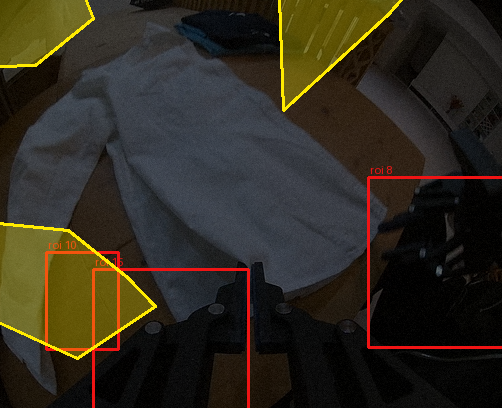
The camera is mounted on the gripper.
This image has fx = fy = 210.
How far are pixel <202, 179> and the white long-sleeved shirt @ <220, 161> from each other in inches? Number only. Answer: 1.2
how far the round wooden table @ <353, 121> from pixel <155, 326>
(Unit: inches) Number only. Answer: 17.8
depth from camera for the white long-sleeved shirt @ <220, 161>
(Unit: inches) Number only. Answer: 8.9
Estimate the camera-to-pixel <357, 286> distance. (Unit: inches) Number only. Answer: 7.9
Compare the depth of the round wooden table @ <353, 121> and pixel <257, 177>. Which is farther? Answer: round wooden table @ <353, 121>
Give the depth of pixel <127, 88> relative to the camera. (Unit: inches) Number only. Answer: 9.9
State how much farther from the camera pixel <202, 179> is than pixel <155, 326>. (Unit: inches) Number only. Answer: 5.9
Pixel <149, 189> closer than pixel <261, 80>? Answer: Yes
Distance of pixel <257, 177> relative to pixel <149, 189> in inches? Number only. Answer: 4.7
